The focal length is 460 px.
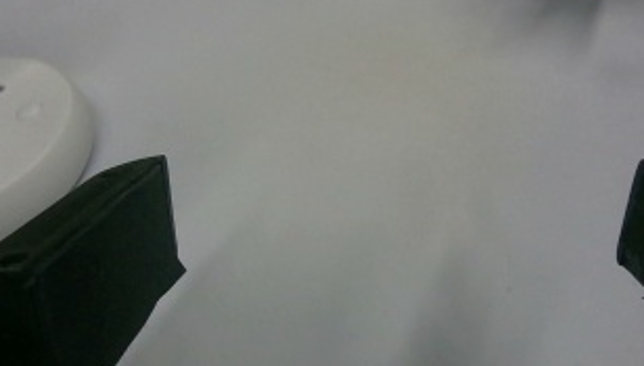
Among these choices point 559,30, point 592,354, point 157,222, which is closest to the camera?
point 157,222

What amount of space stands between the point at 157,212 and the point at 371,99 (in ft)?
0.637

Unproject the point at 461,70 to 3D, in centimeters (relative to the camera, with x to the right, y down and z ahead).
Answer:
(8.7, -7.1, 27.6)

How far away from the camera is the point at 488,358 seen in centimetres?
17.1

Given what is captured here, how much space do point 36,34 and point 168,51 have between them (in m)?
0.098

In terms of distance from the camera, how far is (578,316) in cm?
17.8

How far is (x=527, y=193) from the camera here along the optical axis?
21.6cm

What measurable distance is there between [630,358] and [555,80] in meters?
0.165

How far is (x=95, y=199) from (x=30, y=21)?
1.068 ft

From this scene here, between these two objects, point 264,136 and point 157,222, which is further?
point 264,136

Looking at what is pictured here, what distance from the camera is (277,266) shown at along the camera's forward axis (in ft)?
0.654

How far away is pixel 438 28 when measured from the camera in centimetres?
30.6

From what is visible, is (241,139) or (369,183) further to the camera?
(241,139)

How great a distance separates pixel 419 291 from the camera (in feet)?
0.619

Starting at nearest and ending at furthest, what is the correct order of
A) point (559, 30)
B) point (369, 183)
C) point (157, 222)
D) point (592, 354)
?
1. point (157, 222)
2. point (592, 354)
3. point (369, 183)
4. point (559, 30)

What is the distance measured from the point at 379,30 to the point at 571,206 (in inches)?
6.72

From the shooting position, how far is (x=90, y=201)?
75 millimetres

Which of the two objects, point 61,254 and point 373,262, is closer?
point 61,254

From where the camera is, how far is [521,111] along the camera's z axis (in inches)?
9.86

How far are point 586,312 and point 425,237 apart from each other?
71 mm

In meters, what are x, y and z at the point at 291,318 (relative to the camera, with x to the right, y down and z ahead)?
(-0.012, 0.054, 0.185)

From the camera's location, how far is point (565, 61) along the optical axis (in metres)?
0.277

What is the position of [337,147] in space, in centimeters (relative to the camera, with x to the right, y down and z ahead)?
(0.9, -1.9, 24.1)
